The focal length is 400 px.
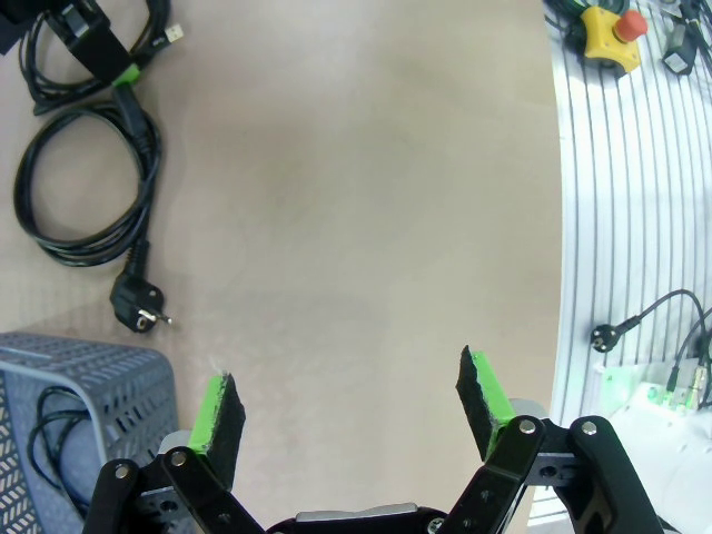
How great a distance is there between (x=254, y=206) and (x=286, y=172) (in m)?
0.03

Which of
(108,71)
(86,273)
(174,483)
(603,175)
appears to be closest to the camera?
(174,483)

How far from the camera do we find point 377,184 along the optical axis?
0.961ft

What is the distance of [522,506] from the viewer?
0.30 meters

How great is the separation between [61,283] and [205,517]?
12.31 inches

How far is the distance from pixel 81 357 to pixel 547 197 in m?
0.37

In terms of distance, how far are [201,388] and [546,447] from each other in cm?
26.9

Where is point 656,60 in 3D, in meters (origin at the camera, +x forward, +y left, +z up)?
(0.449, -0.477, 0.338)

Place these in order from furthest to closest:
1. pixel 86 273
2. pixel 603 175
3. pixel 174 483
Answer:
pixel 603 175
pixel 86 273
pixel 174 483

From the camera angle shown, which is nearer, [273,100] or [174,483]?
[174,483]

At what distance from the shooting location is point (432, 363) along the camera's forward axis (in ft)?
0.98

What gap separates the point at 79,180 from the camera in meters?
0.28

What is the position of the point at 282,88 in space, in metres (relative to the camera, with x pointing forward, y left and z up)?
(0.288, 0.058, 0.143)

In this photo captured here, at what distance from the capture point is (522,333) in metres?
0.30

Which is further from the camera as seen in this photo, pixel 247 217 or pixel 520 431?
pixel 247 217

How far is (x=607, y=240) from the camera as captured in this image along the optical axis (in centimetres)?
45.1

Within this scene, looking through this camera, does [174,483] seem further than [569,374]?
No

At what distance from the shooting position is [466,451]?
0.30 meters

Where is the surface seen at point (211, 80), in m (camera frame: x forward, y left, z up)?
(0.285, 0.117, 0.154)

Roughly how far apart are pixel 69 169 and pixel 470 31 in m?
0.37

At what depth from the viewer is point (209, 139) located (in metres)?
0.29

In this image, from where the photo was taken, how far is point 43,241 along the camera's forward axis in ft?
0.86

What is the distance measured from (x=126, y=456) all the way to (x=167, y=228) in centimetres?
17.1
